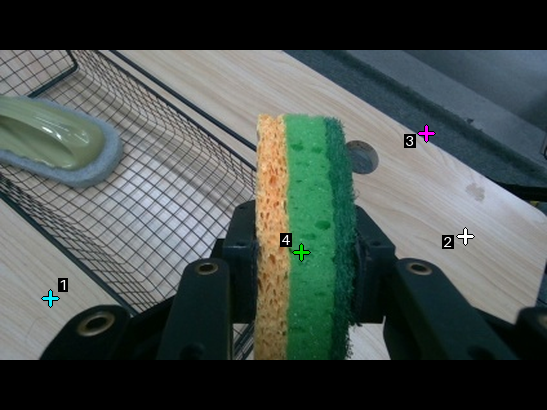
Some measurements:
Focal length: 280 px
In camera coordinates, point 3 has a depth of 1139 millimeters.
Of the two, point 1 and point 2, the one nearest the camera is point 1.
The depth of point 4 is 74 millimeters.
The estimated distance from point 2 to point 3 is 961 millimeters.
